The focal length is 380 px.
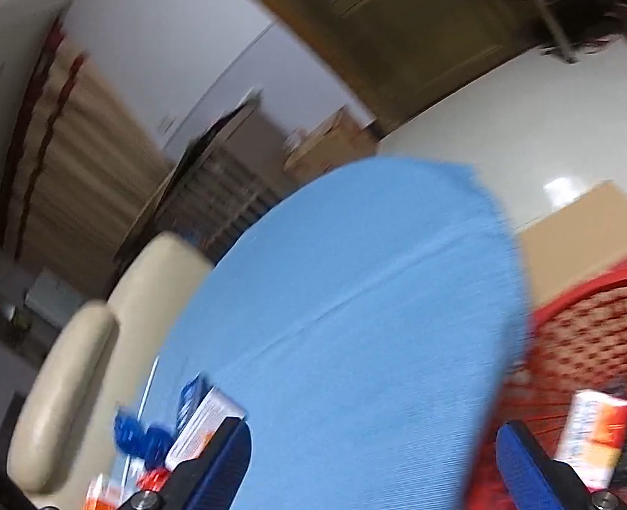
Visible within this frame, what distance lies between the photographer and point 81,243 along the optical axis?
364.4 centimetres

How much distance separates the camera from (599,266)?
36.1 centimetres

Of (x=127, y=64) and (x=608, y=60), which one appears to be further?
(x=127, y=64)

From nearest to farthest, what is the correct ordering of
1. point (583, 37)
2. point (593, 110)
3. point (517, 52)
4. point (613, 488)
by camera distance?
1. point (613, 488)
2. point (593, 110)
3. point (583, 37)
4. point (517, 52)

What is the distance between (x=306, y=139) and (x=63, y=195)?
8.500ft

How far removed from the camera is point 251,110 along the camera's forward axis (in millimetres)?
2555

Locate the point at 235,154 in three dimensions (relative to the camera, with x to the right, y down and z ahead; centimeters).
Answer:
(-47.4, -60.8, 221.0)

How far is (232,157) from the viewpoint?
2210mm

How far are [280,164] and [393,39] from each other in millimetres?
1147

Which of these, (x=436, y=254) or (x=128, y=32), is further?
(x=128, y=32)

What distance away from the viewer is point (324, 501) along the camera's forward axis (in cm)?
23.4

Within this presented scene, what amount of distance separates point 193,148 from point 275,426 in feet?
7.05

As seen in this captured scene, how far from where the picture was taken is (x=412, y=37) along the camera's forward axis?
2219 mm

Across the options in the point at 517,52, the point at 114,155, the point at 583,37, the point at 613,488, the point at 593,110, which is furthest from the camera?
the point at 114,155

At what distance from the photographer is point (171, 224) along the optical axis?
2599 mm

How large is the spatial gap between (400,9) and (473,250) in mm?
2467

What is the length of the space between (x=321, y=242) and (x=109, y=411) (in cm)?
71.6

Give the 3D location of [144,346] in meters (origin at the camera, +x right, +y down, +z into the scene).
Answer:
(-0.476, 0.234, 0.969)

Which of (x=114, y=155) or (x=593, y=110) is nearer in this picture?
(x=593, y=110)

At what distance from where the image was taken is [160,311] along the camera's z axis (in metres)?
1.06

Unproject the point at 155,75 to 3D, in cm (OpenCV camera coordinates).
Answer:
(-126.5, -143.2, 258.2)

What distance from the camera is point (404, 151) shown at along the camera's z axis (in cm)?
226.0

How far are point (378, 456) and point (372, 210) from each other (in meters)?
0.32
